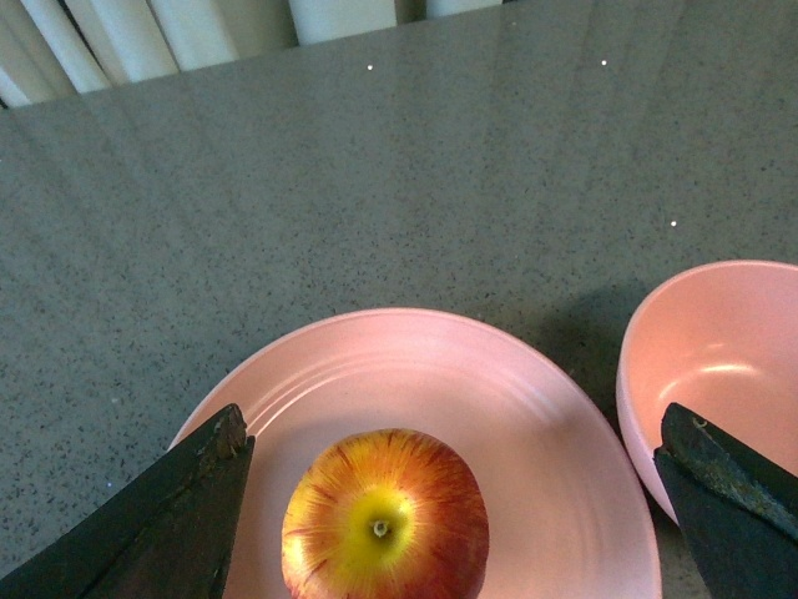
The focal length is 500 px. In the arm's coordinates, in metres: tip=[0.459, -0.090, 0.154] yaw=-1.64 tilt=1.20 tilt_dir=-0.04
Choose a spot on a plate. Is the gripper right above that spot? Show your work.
Plate: pixel (444, 374)
Going straight down, the gripper lands at: (435, 509)
Offset right in the image ≈ 0.008 m
Offset up in the image ≈ 0.079 m
Image right, in the arm's axes = (cos(yaw), sin(yaw)) = (cos(-1.64), sin(-1.64)) = (-0.069, -0.998)
Image up, in the arm's axes = (-sin(yaw), cos(yaw)) = (0.998, -0.069)
Move = offset right × image right + offset up × image up = 0.008 × (-0.069, -0.998) + 0.079 × (0.998, -0.069) = (0.078, -0.013) m
New position = tip + move = (0.459, -0.090) + (0.078, -0.013) = (0.537, -0.103) m
Length of the move = √(0.078² + (-0.013)²) = 0.079 m
Lined up (within 0.02 m)? 0.079 ≥ 0.02, so no
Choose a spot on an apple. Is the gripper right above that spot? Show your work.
Apple: pixel (387, 521)
Going straight down, the gripper lands at: (435, 509)
Offset right in the image ≈ -0.016 m
Offset up in the image ≈ -0.003 m
Image right, in the arm's axes = (cos(yaw), sin(yaw)) = (cos(-1.64), sin(-1.64)) = (-0.069, -0.998)
Image up, in the arm's axes = (-sin(yaw), cos(yaw)) = (0.998, -0.069)
Move = offset right × image right + offset up × image up = -0.016 × (-0.069, -0.998) + (-0.003) × (0.998, -0.069) = (-0.002, 0.016) m
New position = tip + move = (0.459, -0.090) + (-0.002, 0.016) = (0.457, -0.074) m
Length of the move = √((-0.002)² + 0.016²) = 0.016 m
Lined up (within 0.02 m)? 0.016 < 0.02, so yes
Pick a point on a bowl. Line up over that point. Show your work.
Bowl: pixel (711, 342)
Going straight down, the gripper lands at: (435, 509)
Offset right in the image ≈ 0.138 m
Offset up in the image ≈ 0.092 m
Image right, in the arm's axes = (cos(yaw), sin(yaw)) = (cos(-1.64), sin(-1.64)) = (-0.069, -0.998)
Image up, in the arm's axes = (-sin(yaw), cos(yaw)) = (0.998, -0.069)
Move = offset right × image right + offset up × image up = 0.138 × (-0.069, -0.998) + 0.092 × (0.998, -0.069) = (0.082, -0.144) m
New position = tip + move = (0.459, -0.090) + (0.082, -0.144) = (0.541, -0.234) m
Length of the move = √(0.082² + (-0.144)²) = 0.166 m
Lined up before the move (within 0.02 m)? 0.166 ≥ 0.02, so no
